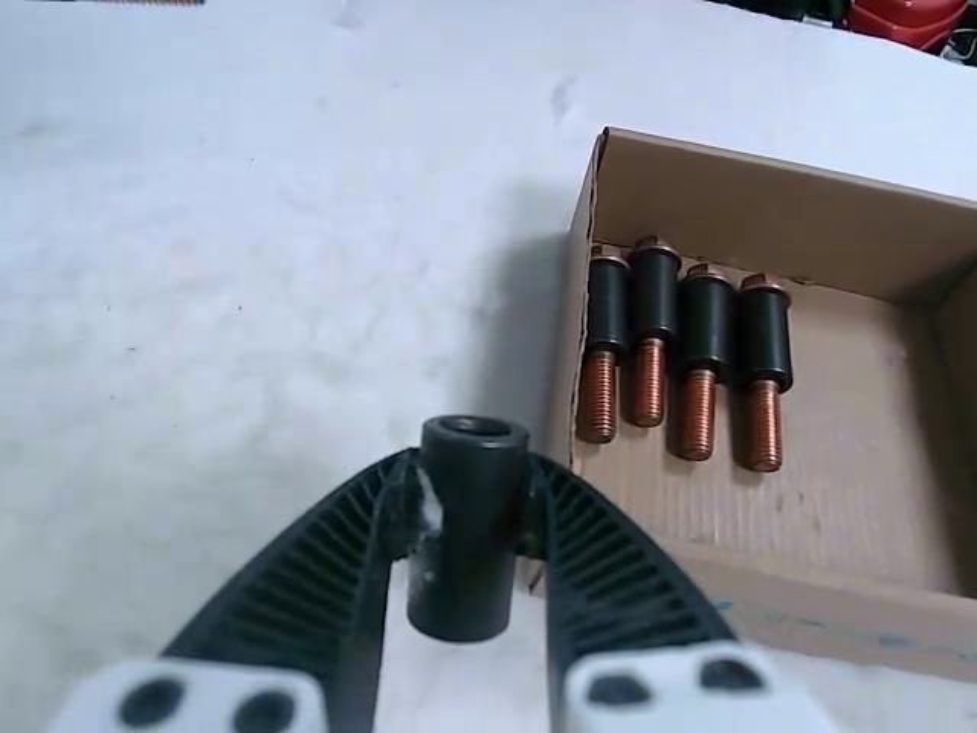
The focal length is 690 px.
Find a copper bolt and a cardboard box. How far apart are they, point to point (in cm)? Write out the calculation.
Copper bolt: pixel (696, 439), depth ≈ 22.2 cm
Cardboard box: pixel (843, 553), depth ≈ 21.2 cm
Offset across the image ≈ 5.4 cm
Depth offset = 22.2 - 21.2 = 1.0 cm
Total distance = √(offset across the image² + depth offset²) = √(5.4² + 1.0²) = 5.5 cm
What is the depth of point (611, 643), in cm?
8.2
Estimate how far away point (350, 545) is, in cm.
10.5
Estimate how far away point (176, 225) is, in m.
0.257
